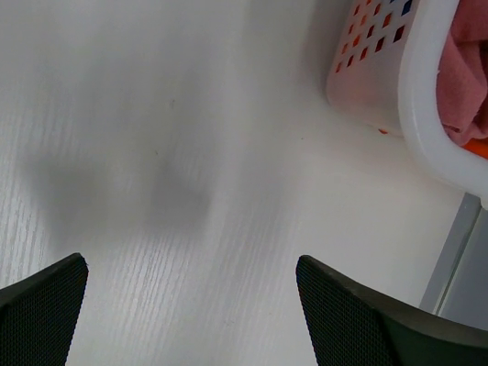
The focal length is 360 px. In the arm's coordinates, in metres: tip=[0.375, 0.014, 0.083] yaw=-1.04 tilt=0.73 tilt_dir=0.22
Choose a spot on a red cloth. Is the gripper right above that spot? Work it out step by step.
Red cloth: at (462, 83)
Where the gripper would land: (160, 229)
Gap right in the image ≈ 0.089 m
Gap up in the image ≈ 0.071 m
Image right, in the arm's axes = (cos(yaw), sin(yaw)) = (cos(-1.04), sin(-1.04)) = (0.506, -0.862)
Image up, in the arm's axes = (-sin(yaw), cos(yaw)) = (0.862, 0.506)
Move = gap right * image right + gap up * image up = 0.089 * (0.506, -0.862) + 0.071 * (0.862, 0.506) = (0.106, -0.041) m
Goal = tip + move = (0.375, 0.014) + (0.106, -0.041) = (0.481, -0.027) m
Length of the move = sqrt(0.106^2 + (-0.041)^2) = 0.114 m
Lined up (within 0.02 m)? 0.114 >= 0.02, so no
